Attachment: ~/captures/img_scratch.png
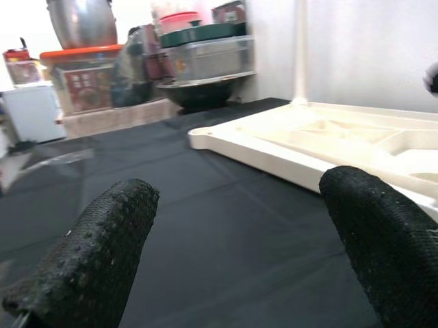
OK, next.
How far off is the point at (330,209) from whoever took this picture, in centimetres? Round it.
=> 10 cm
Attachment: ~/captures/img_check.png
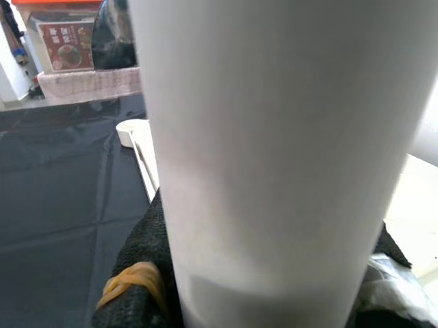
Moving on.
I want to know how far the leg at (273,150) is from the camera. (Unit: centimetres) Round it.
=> 5 cm
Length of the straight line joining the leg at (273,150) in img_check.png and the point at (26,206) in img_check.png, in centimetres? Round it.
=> 45 cm
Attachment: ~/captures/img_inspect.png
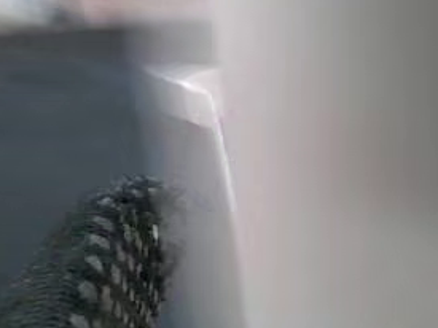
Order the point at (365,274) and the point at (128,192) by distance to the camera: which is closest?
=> The point at (365,274)
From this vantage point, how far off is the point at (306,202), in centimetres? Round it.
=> 6 cm
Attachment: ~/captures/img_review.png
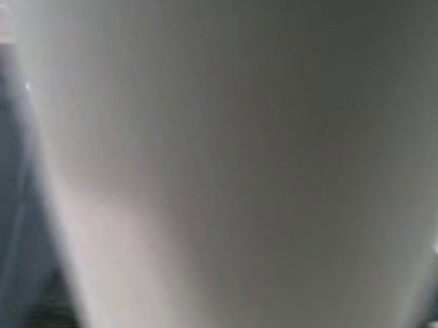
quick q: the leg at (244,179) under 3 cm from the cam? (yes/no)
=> No
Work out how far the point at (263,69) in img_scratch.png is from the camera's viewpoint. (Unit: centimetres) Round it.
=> 109 cm
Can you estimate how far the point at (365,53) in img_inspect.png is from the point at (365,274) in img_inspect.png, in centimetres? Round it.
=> 2 cm
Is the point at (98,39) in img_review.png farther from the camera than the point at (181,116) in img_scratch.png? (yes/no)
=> No
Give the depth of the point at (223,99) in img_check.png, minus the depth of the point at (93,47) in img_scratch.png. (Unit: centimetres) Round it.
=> -118 cm
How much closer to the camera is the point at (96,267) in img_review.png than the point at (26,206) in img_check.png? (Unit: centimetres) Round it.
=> 33 cm
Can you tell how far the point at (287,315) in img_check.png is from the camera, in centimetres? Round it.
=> 7 cm
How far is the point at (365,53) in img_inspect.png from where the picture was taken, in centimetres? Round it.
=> 5 cm
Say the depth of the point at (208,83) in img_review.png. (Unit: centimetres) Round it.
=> 5 cm
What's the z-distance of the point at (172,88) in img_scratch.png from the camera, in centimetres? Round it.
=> 109 cm
